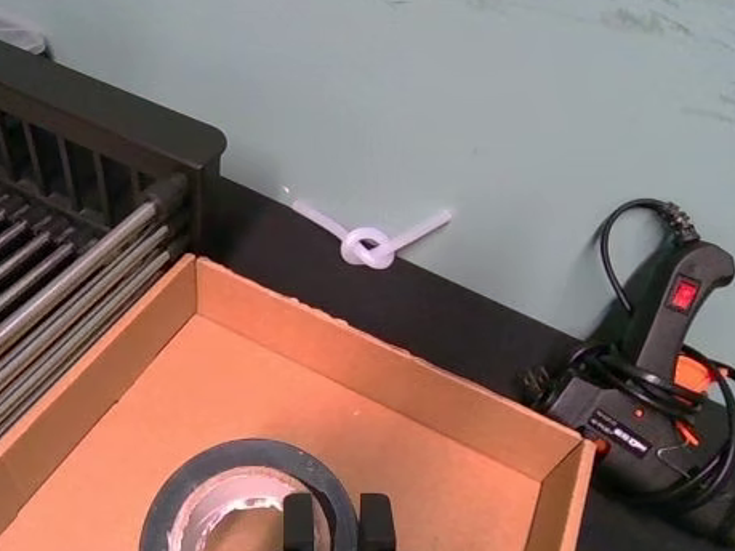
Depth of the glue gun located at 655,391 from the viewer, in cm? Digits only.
27.3
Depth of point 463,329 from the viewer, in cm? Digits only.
34.7
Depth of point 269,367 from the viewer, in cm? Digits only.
30.7
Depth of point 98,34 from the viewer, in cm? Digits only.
38.3
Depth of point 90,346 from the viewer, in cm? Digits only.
25.8
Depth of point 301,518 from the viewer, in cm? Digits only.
16.1
